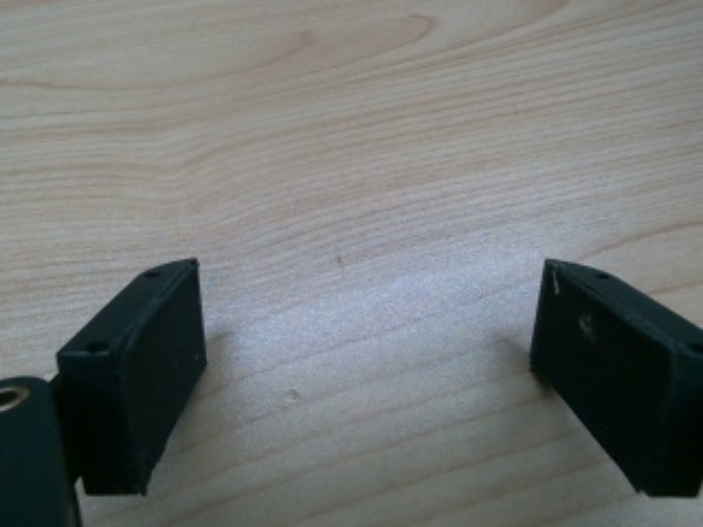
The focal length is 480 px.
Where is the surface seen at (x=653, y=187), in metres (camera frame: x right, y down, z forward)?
(0.081, -0.020, 0.132)

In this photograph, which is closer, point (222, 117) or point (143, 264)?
point (143, 264)

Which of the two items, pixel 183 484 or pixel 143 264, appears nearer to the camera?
pixel 183 484

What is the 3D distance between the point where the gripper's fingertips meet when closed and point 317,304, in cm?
1.1

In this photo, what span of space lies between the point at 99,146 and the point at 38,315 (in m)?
0.05

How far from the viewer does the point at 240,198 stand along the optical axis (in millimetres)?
123

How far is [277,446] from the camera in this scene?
95 mm

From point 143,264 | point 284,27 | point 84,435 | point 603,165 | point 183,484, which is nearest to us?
point 84,435

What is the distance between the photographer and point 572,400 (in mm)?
83

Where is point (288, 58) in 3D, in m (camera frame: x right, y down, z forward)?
(-0.020, -0.065, 0.150)

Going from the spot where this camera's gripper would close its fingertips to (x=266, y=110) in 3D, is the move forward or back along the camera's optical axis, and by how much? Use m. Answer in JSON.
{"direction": "forward", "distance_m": 0.025}

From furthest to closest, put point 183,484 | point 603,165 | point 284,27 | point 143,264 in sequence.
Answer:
point 284,27, point 603,165, point 143,264, point 183,484

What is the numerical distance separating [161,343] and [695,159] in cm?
14.7

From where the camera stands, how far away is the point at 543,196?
129mm

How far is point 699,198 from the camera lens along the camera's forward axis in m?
0.13

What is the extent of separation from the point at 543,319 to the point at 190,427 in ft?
0.24

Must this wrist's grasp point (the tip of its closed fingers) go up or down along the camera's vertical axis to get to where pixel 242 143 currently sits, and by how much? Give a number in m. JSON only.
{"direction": "up", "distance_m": 0.041}

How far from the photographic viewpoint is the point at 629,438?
7.1 centimetres

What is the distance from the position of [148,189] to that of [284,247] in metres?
0.04

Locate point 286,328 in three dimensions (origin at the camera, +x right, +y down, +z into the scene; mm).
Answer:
(-15, 15, 107)

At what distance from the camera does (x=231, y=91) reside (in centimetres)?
14.2

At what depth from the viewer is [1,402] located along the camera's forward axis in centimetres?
5.8

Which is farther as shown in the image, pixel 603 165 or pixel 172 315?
pixel 603 165

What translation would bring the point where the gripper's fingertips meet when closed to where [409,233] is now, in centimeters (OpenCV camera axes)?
(1.2, -1.5, 0.7)

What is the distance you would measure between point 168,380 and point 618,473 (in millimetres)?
88

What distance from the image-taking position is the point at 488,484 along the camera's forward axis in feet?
0.31

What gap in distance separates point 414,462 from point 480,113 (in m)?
0.10
